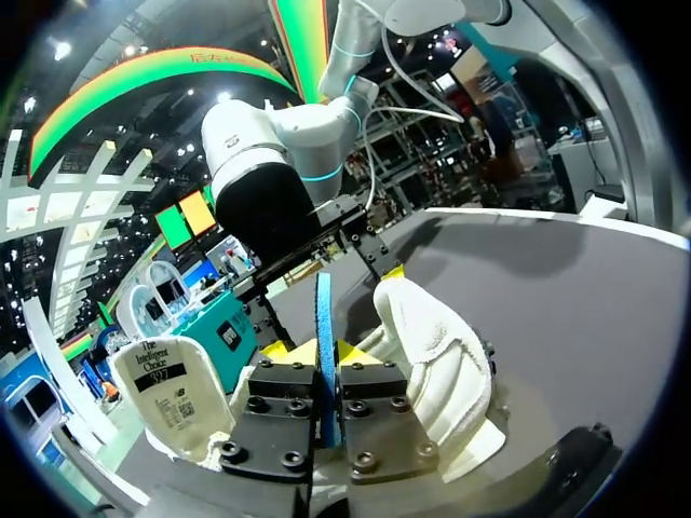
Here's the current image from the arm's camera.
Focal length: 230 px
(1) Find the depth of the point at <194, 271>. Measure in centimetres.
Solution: approximately 602.4 cm
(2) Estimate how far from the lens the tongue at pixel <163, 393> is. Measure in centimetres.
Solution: approximately 8.5 cm
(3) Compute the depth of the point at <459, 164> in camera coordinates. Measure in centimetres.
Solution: approximately 235.3 cm
